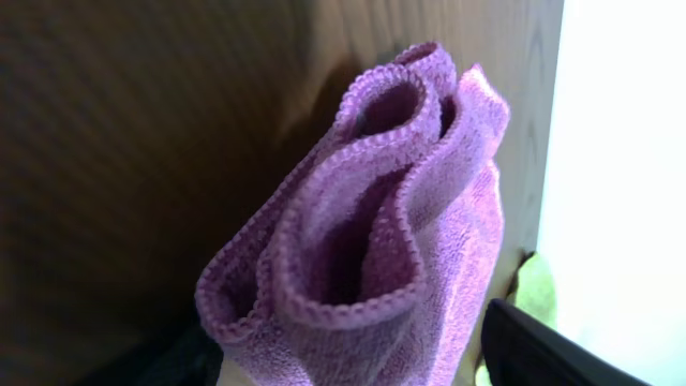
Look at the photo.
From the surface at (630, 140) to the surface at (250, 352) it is 0.547 m.
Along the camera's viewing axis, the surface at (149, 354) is 0.074 m out.
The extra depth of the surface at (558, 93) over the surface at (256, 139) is 0.338 m.
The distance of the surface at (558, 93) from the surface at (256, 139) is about 0.461 m.
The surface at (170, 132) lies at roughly 0.077 m from the camera.
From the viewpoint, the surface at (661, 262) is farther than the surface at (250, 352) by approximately 0.503 m.
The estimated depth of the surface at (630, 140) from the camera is 0.446 m.
